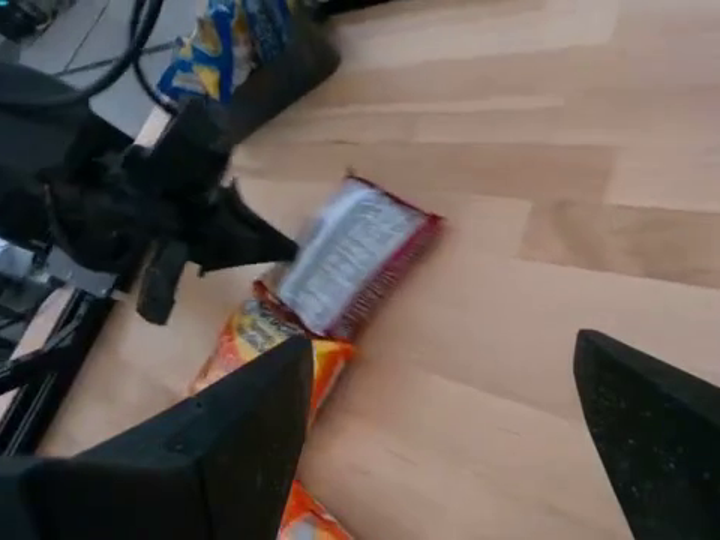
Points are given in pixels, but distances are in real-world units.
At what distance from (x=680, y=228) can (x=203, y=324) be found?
0.428 metres

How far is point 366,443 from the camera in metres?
0.348

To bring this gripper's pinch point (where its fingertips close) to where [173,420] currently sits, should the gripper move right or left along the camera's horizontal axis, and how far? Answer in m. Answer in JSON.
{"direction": "left", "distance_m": 0.045}

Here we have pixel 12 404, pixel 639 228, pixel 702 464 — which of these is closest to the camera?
pixel 702 464

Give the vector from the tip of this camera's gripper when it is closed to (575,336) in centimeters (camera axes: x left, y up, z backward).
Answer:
(-11.3, -2.2, -18.3)

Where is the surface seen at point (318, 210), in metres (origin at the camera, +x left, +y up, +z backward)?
(0.039, 0.057, -0.471)

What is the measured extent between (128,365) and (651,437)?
0.576 m

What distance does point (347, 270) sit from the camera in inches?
15.53

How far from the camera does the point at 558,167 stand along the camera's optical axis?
34.2 centimetres

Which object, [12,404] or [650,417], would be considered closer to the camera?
[650,417]

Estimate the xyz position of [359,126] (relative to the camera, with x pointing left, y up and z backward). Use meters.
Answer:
(0.000, 0.143, -0.490)

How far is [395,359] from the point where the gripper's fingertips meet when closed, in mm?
258

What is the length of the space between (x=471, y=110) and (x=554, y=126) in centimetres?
8.0

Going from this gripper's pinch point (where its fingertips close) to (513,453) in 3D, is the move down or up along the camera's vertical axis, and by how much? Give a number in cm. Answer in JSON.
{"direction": "down", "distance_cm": 9.2}

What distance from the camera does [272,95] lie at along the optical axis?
1.840ft

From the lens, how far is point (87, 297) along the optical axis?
0.641 m

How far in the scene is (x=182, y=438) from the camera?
0.206 ft

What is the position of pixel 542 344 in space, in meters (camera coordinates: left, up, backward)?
(-0.116, -0.047, -0.301)

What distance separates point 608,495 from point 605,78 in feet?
0.937

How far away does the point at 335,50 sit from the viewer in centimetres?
56.9

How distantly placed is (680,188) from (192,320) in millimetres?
453

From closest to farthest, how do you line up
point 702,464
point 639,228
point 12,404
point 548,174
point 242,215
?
point 702,464, point 639,228, point 548,174, point 242,215, point 12,404

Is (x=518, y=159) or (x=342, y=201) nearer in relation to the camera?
(x=518, y=159)

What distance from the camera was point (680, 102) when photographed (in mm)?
308

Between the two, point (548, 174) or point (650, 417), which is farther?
point (548, 174)

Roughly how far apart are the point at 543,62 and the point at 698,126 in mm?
138

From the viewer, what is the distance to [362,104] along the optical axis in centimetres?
50.2
